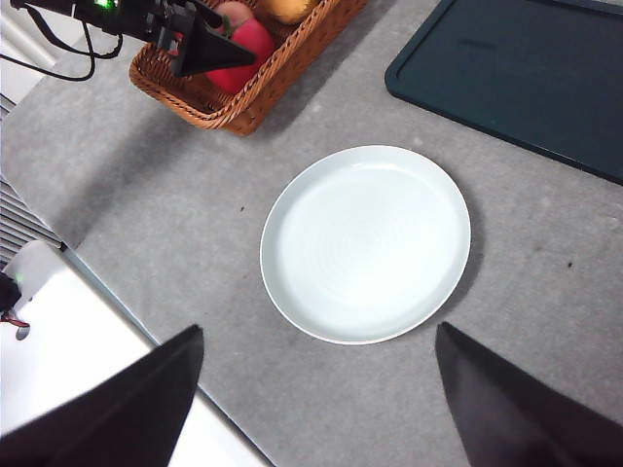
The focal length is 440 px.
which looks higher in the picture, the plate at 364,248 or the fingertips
The plate at 364,248
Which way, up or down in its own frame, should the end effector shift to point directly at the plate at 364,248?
Down
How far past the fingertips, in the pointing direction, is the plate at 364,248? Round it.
25cm
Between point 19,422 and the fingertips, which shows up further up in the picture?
The fingertips
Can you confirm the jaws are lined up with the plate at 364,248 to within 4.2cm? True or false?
False
